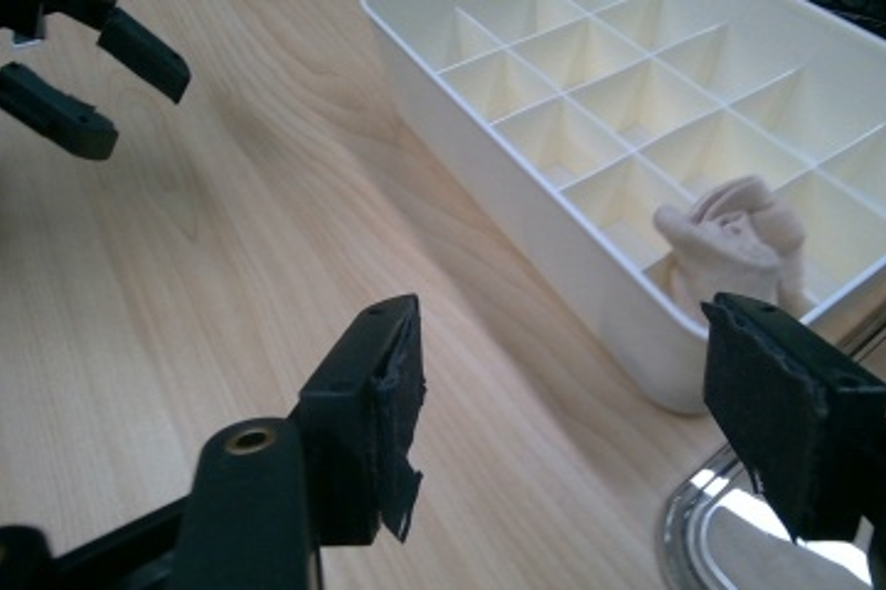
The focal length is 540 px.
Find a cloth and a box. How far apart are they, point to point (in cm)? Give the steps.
Cloth: pixel (739, 239), depth ≈ 20.0 cm
Box: pixel (833, 119), depth ≈ 29.8 cm
Gap in the image plane ≈ 12.2 cm
Depth gap = 29.8 − 20.0 = 9.8 cm
Straight-line distance = √(gap in the image plane² + depth gap²) = √(12.2² + 9.8²) = 15.6 cm
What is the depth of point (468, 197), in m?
0.31
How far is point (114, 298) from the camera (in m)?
0.28
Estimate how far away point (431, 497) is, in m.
0.22
